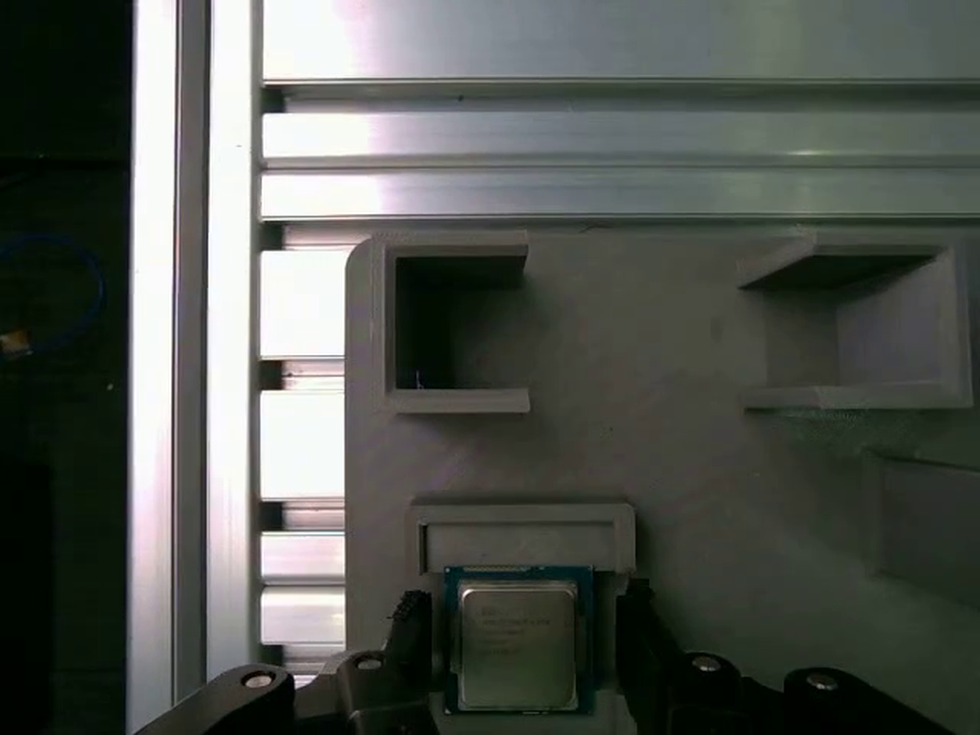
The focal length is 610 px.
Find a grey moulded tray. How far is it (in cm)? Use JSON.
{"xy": [865, 320], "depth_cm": 15.2}
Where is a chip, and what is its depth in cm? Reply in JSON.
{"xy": [522, 657], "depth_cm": 14.9}
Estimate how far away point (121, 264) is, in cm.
103.0
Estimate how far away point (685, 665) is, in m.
0.116
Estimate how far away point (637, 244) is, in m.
0.167
